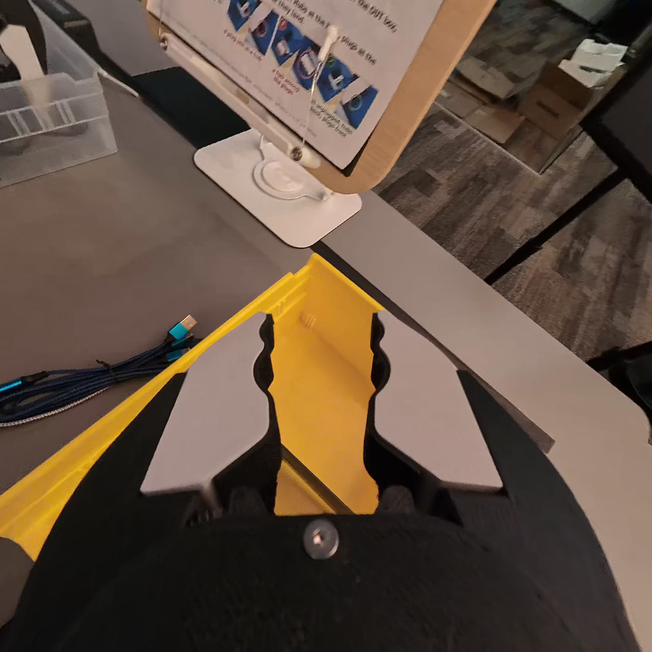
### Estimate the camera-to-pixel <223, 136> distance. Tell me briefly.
Looks like 479mm.

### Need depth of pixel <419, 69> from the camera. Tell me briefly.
I'd say 228mm.

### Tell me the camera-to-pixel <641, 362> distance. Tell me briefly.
Maybe 1419mm.

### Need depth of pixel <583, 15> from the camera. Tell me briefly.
That's 4512mm.

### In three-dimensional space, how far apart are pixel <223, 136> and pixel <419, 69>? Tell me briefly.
Close to 360mm.

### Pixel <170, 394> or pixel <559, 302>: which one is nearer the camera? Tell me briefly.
Pixel <170, 394> sits closer.

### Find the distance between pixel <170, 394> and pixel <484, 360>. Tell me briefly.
Straight line: 417mm.

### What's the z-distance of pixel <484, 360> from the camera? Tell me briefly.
408mm from the camera.

